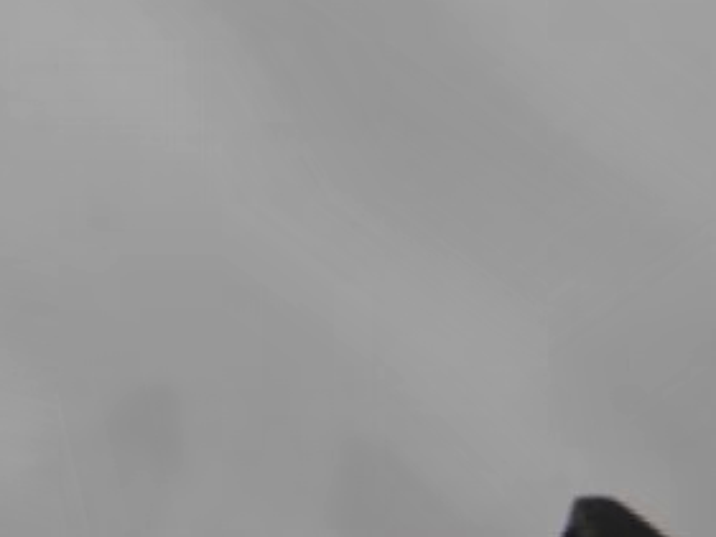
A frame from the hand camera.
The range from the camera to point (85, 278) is 25.4cm.
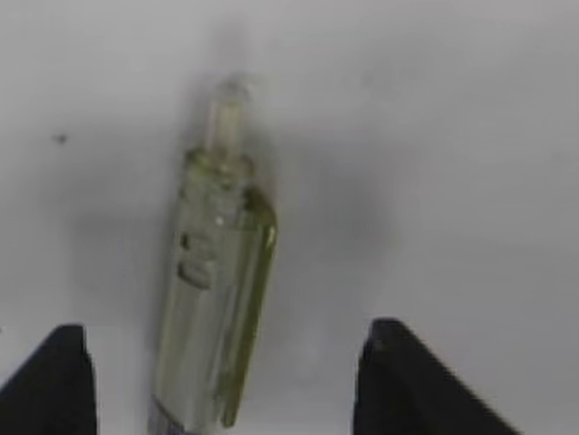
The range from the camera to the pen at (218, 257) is 12.7cm.
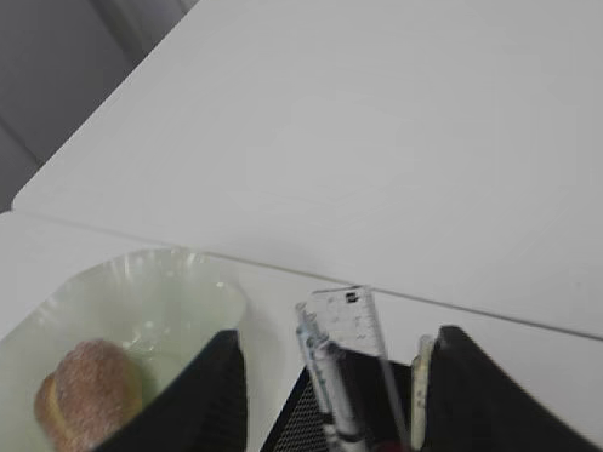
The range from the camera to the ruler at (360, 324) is 27.4cm.
